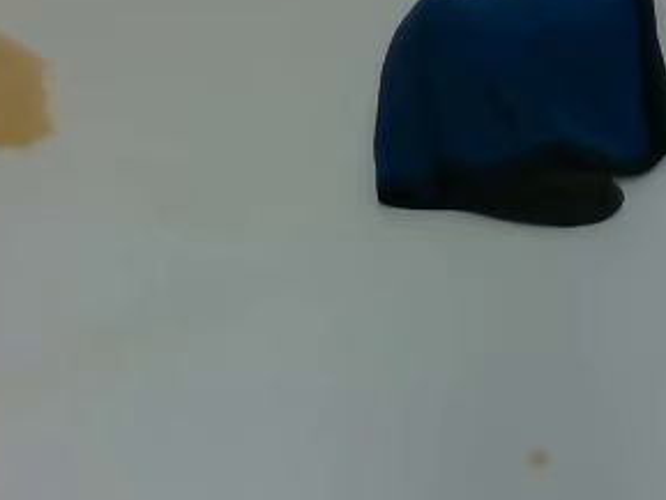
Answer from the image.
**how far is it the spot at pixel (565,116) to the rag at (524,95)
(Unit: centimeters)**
2.0

